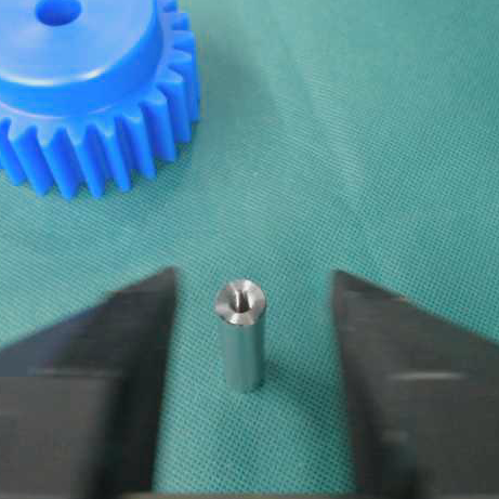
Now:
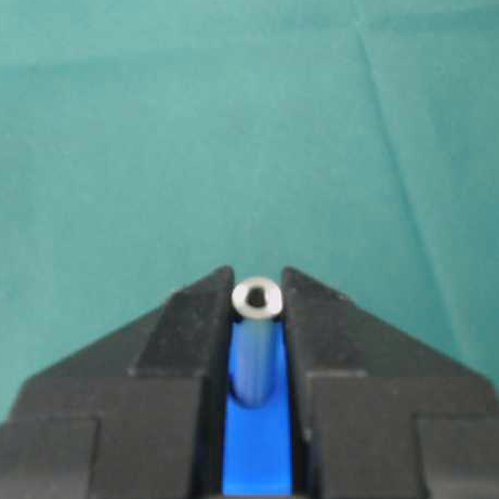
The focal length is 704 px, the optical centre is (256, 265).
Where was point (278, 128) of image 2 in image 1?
out of view
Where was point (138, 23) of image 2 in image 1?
out of view
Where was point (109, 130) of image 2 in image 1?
out of view
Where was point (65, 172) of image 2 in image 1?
out of view
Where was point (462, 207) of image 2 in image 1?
out of view
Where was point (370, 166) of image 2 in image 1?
out of view
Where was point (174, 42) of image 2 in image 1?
out of view
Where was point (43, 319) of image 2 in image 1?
out of view
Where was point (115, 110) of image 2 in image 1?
out of view
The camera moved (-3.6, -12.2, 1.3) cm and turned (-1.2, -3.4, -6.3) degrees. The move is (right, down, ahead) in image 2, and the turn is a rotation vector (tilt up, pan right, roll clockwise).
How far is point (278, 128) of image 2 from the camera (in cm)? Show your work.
Same point in image 1: out of view, so can't triangulate
Estimated depth ≈ 29.9 cm
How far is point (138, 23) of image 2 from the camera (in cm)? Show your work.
Same point in image 1: out of view, so can't triangulate
Estimated depth ≈ 32.7 cm
